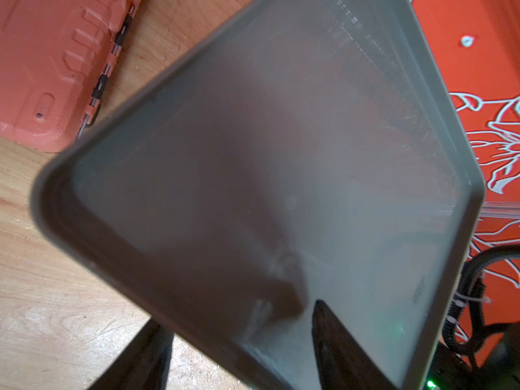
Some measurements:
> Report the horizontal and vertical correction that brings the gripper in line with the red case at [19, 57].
17.5 centimeters left, then 9.7 centimeters up
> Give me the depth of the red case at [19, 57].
approximately 17.1 centimeters
